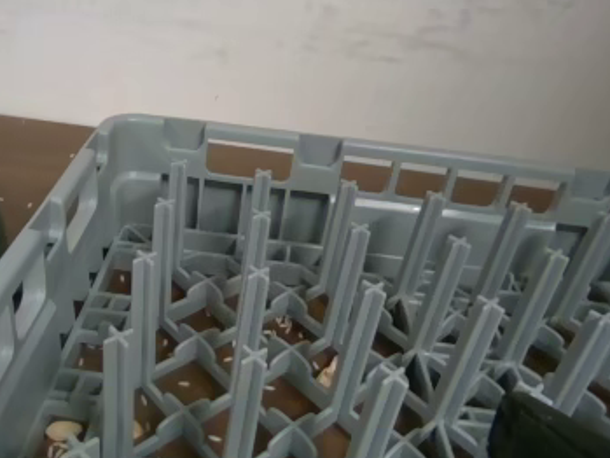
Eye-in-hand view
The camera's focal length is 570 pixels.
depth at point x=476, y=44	58 cm
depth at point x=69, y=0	54 cm
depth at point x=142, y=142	39 cm
